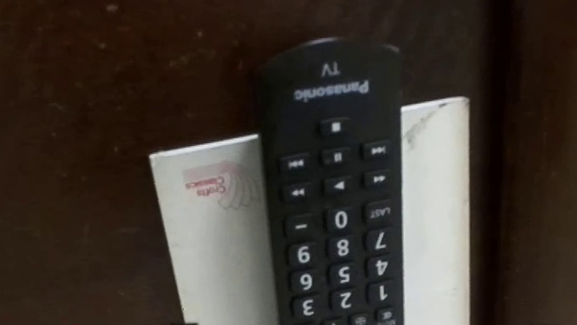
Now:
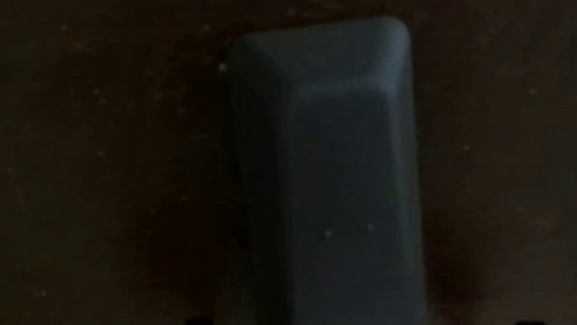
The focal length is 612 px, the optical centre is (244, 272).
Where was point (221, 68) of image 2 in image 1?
out of view
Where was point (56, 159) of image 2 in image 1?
out of view
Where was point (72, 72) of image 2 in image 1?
out of view
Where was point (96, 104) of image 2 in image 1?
out of view
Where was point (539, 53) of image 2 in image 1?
out of view
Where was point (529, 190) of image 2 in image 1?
out of view
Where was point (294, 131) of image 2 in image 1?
out of view
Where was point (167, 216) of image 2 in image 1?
out of view
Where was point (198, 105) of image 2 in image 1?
out of view
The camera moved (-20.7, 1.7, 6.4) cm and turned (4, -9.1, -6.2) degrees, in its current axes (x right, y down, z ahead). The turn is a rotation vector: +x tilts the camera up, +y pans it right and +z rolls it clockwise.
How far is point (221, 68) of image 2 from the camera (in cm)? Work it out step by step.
In image 1: out of view, so can't triangulate
Estimated depth ≈ 15.5 cm
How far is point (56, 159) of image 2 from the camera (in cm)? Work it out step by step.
In image 1: out of view, so can't triangulate
Estimated depth ≈ 16.1 cm
